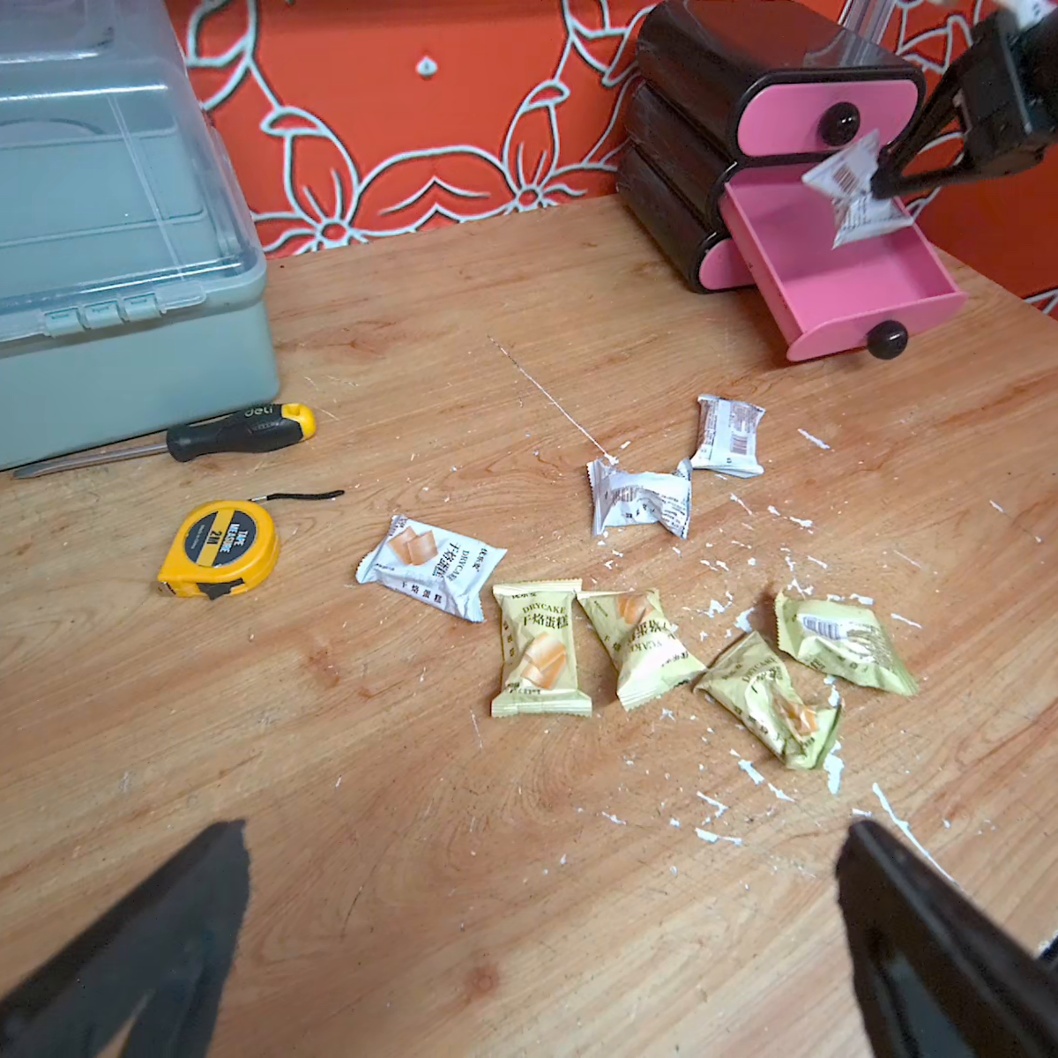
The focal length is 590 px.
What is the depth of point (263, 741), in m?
0.311
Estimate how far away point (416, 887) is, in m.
0.276
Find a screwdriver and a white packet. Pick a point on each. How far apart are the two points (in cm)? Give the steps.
Screwdriver: pixel (264, 428), depth ≈ 41.9 cm
White packet: pixel (429, 563), depth ≈ 36.7 cm
Gap across the image ≈ 15.2 cm
Depth gap = 41.9 - 36.7 = 5.2 cm
Straight-line distance = √(gap across the image² + depth gap²) = √(15.2² + 5.2²) = 16.1 cm
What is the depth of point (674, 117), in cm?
58.6
